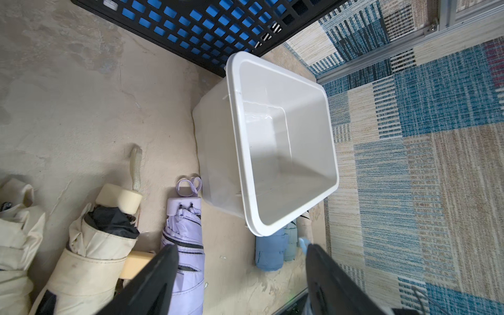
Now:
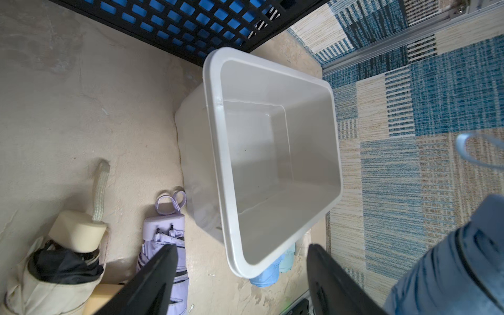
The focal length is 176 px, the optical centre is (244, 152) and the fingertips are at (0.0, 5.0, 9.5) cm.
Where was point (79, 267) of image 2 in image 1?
[125, 222]
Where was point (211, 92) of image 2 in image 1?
[233, 84]
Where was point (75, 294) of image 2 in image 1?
[122, 245]
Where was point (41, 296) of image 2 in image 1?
[98, 241]
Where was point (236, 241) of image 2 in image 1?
[253, 202]
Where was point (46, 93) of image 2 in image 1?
[95, 88]
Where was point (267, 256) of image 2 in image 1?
[277, 221]
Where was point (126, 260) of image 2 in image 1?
[152, 234]
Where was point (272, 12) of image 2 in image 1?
[275, 26]
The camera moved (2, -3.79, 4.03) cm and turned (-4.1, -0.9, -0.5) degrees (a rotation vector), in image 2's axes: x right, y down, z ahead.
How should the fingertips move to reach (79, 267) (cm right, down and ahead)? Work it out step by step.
Same point in image 1: (125, 222)
Lens distortion: small
With the camera's turn undone = (125, 222) rotated by (4.1, 0.9, 0.5) degrees = (131, 206)
Disparity in y = 206 − 267 = -61 px
Pixels from centre = 206 − 152 = 54 px
Depth = (focal length × move down − pixels from centre × move ahead) ÷ disparity = (176 × (-3.79) − 54 × 4.03) ÷ (-61) = (-667.04 − 217.62) ÷ (-61) = -884.66 ÷ (-61) = 14.5 cm
Right of the camera ≈ -13.6 cm
Down from the camera ≈ 8.9 cm
From the fingertips = (right, down, depth) − fingertips = (-13.6, 8.9, 14.5) − (0.0, 5.0, 9.5) = (-13.6, 3.9, 5.0) cm
Would closing now pinch that exact spot? no
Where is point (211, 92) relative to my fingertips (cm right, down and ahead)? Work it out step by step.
Same point in image 1: (233, 84)
Lens distortion: small
With the camera's turn undone = (233, 84) rotated by (4.1, 0.9, 0.5) degrees = (236, 69)
Disparity in x = 236 − 211 = 25 px
Pixels from centre = 236 − 244 = -8 px
Depth = (focal length × move right − pixels from centre × move ahead) ÷ disparity = (176 × 2 − (-8) × 4.03) ÷ 25 = (352 − (-32.24)) ÷ 25 = 384.24 ÷ 25 = 15.4 cm
Right of the camera ≈ -2.8 cm
Down from the camera ≈ -4.9 cm
From the fingertips = (right, down, depth) − fingertips = (-2.8, -4.9, 15.4) − (0.0, 5.0, 9.5) = (-2.8, -9.9, 5.9) cm
Would closing now pinch that exact spot? no
